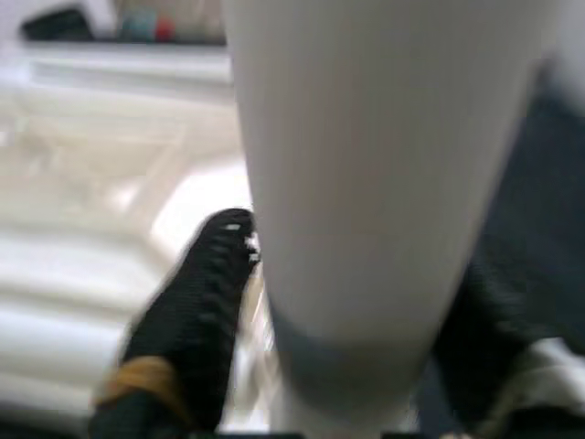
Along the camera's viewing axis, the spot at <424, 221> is 4.9 cm out.
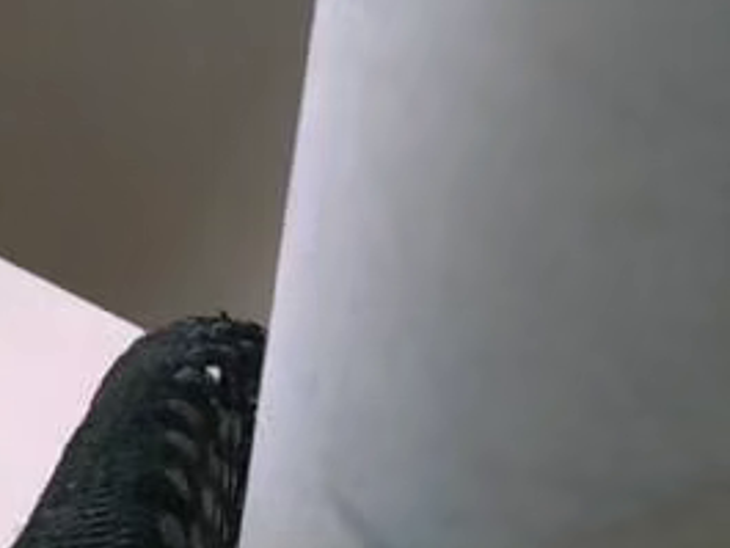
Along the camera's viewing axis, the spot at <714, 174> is 4.9 cm out.
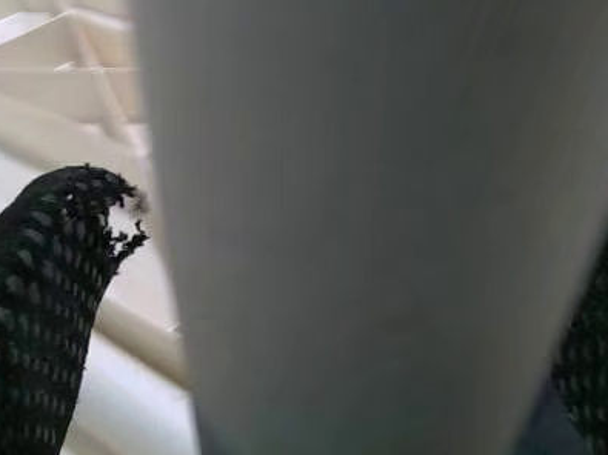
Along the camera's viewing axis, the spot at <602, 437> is 7.3 cm out.
